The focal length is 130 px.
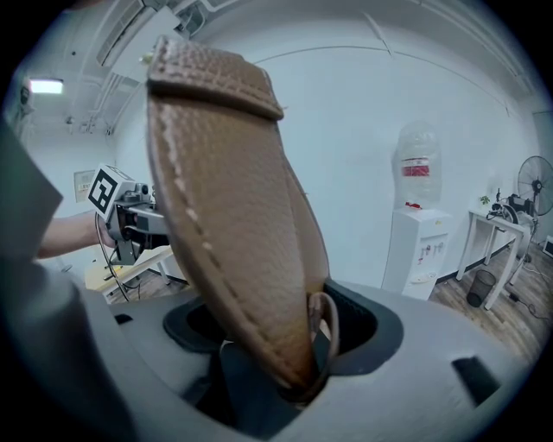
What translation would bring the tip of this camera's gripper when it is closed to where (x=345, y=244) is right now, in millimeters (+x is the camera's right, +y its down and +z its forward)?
(508, 151, 777)

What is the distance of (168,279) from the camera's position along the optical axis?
1.547m

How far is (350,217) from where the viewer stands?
83.0 cm

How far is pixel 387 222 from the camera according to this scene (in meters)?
0.769

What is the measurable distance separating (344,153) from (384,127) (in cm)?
36.1

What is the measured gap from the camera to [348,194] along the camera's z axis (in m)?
0.796

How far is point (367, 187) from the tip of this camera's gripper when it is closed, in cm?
92.1

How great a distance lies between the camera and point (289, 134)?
78.4cm

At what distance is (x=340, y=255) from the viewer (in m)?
0.911

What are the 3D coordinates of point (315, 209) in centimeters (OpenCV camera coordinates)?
(26.7, -5.2, 87.1)

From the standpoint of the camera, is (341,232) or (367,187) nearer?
(367,187)

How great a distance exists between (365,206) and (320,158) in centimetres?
44.1

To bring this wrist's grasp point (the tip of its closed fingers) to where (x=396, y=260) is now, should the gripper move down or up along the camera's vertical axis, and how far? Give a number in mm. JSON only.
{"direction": "down", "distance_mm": 256}

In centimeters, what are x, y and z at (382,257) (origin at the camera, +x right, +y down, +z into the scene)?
(82.7, 32.0, 83.7)

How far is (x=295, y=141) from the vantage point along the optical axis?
0.787m

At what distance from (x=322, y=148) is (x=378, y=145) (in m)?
0.385

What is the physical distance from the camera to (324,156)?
0.772 meters

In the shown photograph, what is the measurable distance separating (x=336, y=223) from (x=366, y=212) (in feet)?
0.737

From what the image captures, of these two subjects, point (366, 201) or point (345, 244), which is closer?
point (366, 201)

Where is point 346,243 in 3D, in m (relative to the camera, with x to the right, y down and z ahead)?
(0.512, 0.191, 0.878)

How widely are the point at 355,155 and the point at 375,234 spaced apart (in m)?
0.568

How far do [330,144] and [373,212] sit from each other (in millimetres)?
545

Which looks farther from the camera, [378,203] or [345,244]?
[345,244]

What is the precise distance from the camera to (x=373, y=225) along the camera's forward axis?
0.801 m
